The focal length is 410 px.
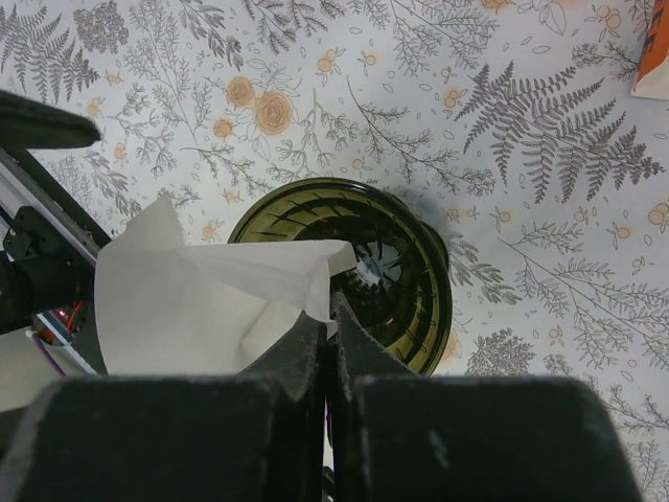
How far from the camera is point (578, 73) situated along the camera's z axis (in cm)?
31.1

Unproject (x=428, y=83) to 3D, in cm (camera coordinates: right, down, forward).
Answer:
(8.0, -14.3, 34.4)

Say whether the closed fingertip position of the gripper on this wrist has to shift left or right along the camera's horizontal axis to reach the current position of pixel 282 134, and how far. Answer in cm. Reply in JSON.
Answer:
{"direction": "left", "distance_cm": 4.5}

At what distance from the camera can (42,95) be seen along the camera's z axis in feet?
1.53

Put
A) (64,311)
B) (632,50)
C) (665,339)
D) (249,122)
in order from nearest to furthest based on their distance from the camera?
1. (632,50)
2. (665,339)
3. (249,122)
4. (64,311)

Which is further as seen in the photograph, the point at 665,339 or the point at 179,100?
the point at 179,100

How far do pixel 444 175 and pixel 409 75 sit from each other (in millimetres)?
90

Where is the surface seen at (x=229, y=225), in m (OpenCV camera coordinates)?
(-0.106, -0.028, 0.420)

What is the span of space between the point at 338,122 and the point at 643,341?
0.31 meters

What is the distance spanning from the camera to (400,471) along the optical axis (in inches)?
1.17

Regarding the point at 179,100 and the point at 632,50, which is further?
the point at 179,100

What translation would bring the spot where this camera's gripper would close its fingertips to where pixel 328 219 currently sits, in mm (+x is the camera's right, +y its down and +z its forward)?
(0, -33, 40)

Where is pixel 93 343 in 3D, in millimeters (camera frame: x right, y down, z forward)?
(-289, 110, 491)

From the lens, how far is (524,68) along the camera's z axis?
1.055 feet

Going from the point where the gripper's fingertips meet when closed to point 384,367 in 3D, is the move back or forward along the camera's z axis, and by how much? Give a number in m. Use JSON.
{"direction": "back", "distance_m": 0.068}

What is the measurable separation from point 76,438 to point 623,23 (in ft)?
1.31

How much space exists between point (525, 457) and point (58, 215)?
0.58 m

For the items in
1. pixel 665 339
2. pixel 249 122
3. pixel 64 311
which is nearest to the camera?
pixel 665 339

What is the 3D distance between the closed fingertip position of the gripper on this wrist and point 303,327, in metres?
0.04

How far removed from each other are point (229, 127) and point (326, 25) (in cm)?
13.1

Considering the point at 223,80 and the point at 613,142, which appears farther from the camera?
the point at 223,80

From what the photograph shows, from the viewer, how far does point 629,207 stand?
314mm

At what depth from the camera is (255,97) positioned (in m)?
0.39

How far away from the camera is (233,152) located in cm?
40.7

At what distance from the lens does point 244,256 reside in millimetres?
153

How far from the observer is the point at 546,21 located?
312mm

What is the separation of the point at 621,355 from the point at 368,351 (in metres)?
0.34
